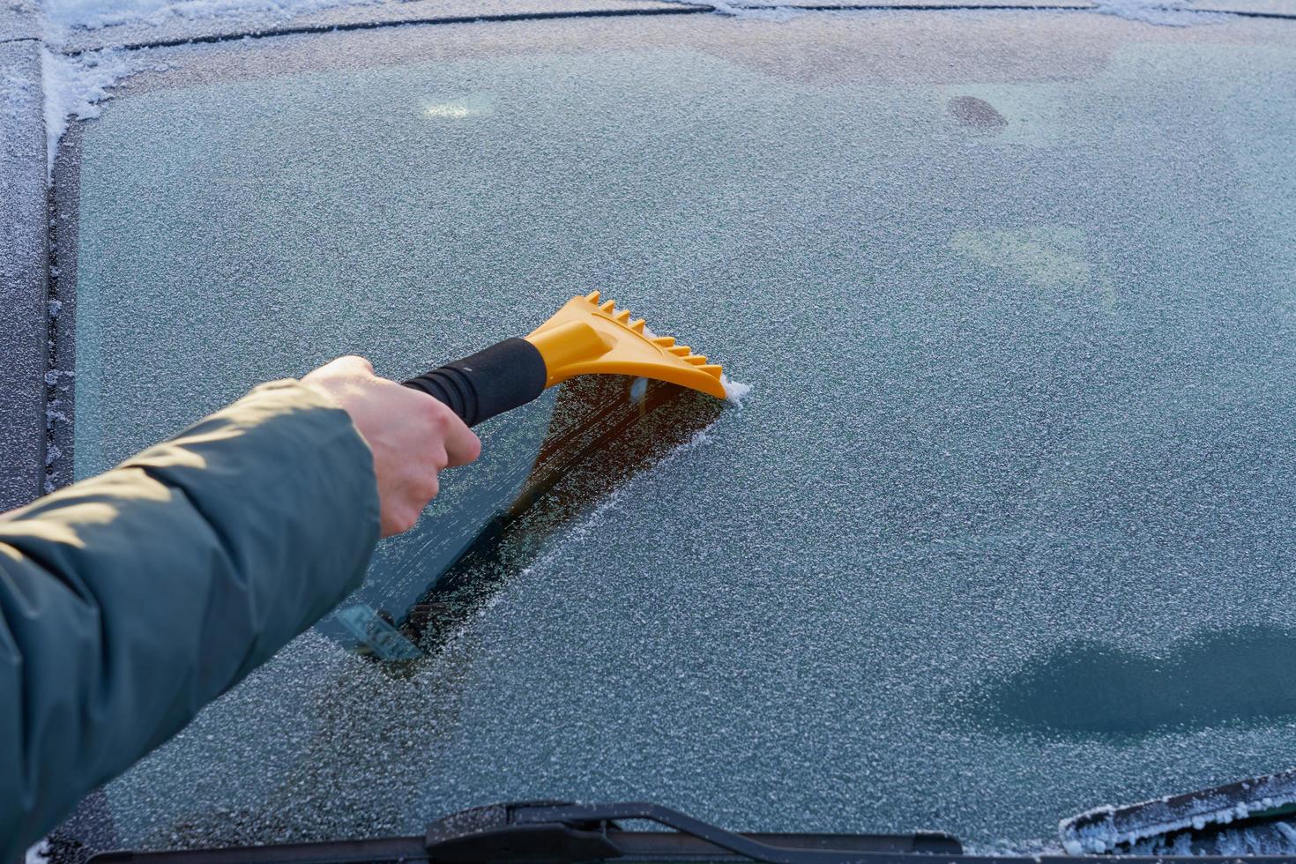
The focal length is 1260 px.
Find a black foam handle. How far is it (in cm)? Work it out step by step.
Location: (487, 381)
Edges: (405, 385), (545, 368)
Apparent span = sqrt((545 - 405)**2 + (385 - 368)**2) = 141 px
Real span ~ 7.8 cm
Distance = focal length * real span / apparent span = 1260 * 7.8 / 141 = 69.7 cm
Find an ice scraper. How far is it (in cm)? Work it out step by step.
Location: (565, 359)
Edges: (405, 385), (718, 367)
Apparent span = sqrt((718 - 405)**2 + (385 - 367)**2) = 314 px
Real span ~ 18.2 cm
Distance = focal length * real span / apparent span = 1260 * 18.2 / 314 = 73.0 cm
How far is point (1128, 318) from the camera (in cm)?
81.3
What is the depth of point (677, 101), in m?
0.96
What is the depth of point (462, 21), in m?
1.06
